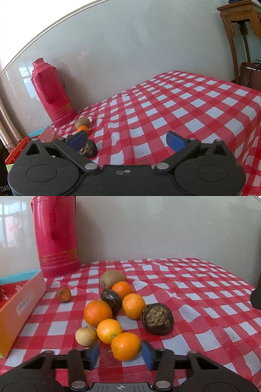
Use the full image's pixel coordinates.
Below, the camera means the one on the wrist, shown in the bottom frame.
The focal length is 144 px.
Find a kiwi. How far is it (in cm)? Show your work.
Location: (112, 278)
Edges: (100, 284), (122, 272)
Apparent size = sqrt((122 - 100)^2 + (284 - 272)^2) = 25 px
Real size ≈ 5.6 cm
Depth = focal length * real size / apparent size = 144 * 5.6 / 25 = 32.3 cm
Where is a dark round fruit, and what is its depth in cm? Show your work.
Location: (111, 299)
Edges: (104, 290), (119, 310)
Apparent size = sqrt((119 - 104)^2 + (310 - 290)^2) = 25 px
Real size ≈ 4.0 cm
Depth = focal length * real size / apparent size = 144 * 4.0 / 25 = 23.0 cm
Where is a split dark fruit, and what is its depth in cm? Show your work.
Location: (157, 319)
Edges: (154, 303), (160, 335)
Apparent size = sqrt((160 - 154)^2 + (335 - 303)^2) = 33 px
Real size ≈ 4.4 cm
Depth = focal length * real size / apparent size = 144 * 4.4 / 33 = 19.2 cm
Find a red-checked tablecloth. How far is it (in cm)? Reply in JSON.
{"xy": [188, 295], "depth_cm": 28.9}
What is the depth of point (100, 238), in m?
0.517
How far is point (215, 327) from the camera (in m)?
0.183
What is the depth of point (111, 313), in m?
0.205
